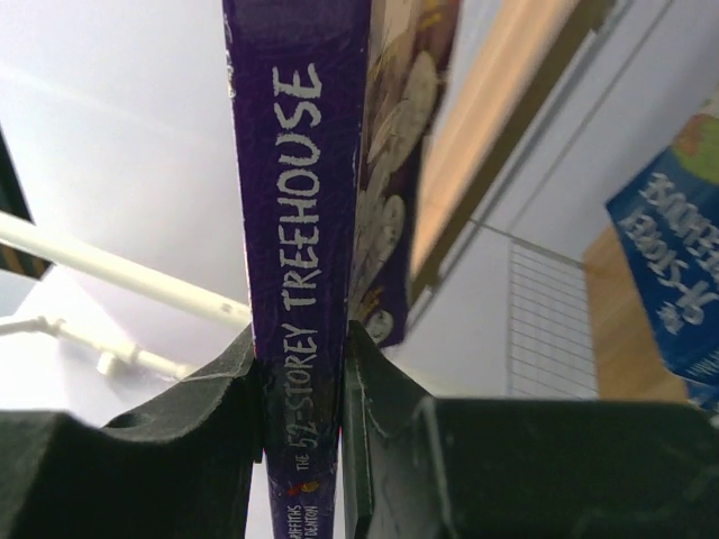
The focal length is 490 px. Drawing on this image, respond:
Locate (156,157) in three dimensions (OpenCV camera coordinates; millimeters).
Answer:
(-275, -151, 644)

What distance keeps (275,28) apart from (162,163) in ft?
2.131

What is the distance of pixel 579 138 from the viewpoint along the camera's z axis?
500 millimetres

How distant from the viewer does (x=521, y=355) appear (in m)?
0.357

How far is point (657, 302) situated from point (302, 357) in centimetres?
23.6

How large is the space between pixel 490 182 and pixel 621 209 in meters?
0.179

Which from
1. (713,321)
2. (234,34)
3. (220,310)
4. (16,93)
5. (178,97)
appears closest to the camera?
(234,34)

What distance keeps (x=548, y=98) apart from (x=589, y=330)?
275 millimetres

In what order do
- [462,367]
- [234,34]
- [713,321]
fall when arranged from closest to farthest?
[234,34] → [713,321] → [462,367]

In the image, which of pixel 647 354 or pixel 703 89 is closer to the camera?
pixel 647 354

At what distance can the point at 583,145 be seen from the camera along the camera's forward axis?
0.504m

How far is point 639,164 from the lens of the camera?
1.658 ft

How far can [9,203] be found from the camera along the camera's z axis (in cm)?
226.7

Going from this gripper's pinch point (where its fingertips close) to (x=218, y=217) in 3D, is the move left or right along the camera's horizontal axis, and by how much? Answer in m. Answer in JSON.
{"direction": "left", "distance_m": 0.189}

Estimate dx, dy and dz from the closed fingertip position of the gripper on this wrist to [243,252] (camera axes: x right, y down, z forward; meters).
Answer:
(-0.163, -0.046, 0.595)

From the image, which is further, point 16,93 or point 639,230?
point 16,93

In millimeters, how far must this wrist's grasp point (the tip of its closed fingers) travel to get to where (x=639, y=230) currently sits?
240

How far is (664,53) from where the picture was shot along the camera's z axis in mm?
432

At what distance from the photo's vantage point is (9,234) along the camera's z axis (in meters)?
0.414

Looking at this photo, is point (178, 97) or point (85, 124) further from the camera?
point (85, 124)

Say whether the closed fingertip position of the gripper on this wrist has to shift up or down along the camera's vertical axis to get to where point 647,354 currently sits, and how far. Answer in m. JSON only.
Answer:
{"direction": "down", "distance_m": 0.033}

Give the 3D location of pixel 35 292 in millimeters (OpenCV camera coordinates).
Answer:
(-571, 41, 817)

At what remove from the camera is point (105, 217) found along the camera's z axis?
0.760 meters

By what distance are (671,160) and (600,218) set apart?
280 millimetres

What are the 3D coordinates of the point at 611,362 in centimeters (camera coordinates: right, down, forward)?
(17.4, 6.5, 34.7)

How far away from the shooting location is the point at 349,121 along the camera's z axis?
0.073 meters

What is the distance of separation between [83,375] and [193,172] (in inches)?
16.04
